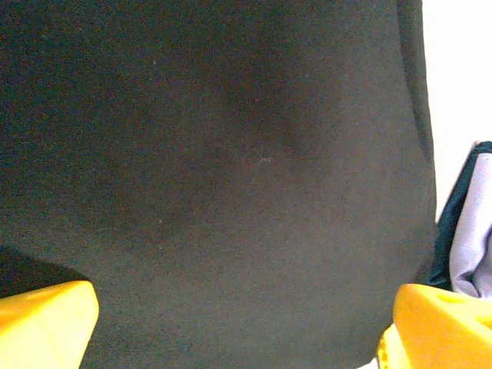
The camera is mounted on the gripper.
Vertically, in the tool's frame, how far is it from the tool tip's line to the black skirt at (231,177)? 22mm up
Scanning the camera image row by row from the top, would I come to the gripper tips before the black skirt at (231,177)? no
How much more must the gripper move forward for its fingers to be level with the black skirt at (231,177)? 43mm
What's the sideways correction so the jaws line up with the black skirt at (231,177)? 5mm left
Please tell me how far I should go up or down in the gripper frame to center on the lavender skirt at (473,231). 146mm down
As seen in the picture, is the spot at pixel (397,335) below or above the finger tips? below
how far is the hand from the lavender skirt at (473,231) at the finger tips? 410mm
